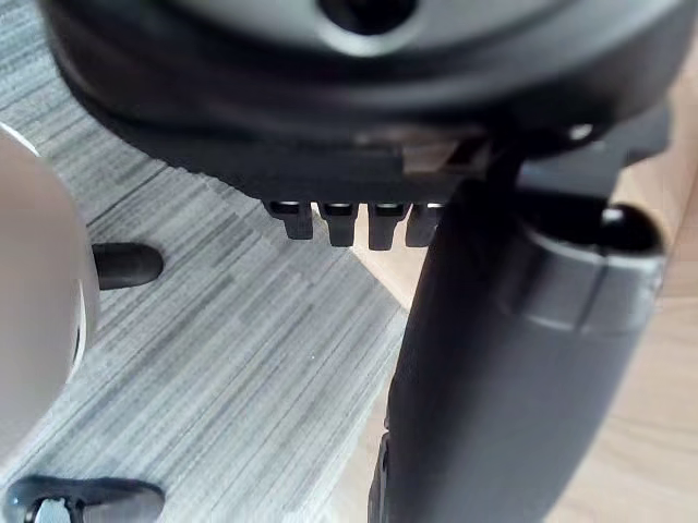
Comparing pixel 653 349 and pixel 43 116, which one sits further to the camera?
pixel 43 116

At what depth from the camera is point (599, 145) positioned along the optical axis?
4.5cm

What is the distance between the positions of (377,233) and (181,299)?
50.0 centimetres

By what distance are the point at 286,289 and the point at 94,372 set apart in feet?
1.01

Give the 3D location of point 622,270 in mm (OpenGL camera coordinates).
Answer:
(31, 1, -39)

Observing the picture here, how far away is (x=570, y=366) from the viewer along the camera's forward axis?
0.144ft

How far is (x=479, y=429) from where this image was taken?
52 millimetres

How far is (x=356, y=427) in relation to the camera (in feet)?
2.20

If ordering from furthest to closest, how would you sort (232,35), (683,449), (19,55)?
(19,55) > (683,449) > (232,35)

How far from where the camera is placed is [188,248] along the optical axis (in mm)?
537

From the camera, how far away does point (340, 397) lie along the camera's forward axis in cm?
65.6

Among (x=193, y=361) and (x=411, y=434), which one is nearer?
(x=411, y=434)

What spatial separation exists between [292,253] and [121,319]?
0.941 ft

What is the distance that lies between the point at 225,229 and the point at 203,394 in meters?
0.28

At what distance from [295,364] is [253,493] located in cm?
22.6

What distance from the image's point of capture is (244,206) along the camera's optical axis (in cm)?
58.2

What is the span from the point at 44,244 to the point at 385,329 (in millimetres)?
589

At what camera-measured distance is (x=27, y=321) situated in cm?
18.4

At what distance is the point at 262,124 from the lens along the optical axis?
0.158 ft

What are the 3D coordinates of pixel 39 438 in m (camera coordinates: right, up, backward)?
(-0.443, -0.219, -0.434)

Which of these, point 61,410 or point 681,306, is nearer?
point 681,306

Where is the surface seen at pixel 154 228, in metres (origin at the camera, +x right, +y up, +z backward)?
(-0.332, 0.081, -0.516)

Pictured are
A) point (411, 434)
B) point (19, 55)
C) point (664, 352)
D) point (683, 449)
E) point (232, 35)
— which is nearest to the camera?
point (232, 35)
